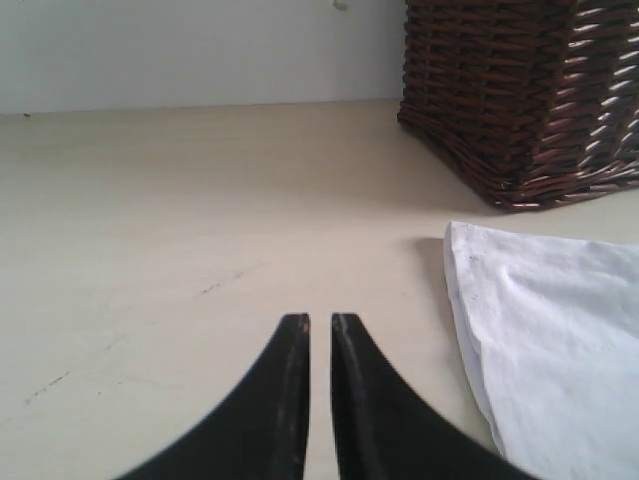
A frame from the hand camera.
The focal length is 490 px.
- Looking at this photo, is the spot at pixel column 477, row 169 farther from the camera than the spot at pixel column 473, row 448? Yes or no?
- yes
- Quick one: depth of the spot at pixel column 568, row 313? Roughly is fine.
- 0.35 m
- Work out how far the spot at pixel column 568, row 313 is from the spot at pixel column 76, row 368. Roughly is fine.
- 0.33 m
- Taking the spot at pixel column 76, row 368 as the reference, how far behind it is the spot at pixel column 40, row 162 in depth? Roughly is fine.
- 0.22 m
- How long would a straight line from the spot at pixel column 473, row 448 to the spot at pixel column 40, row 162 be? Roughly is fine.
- 0.58 m
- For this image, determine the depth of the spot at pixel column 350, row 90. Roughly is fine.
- 0.69 m
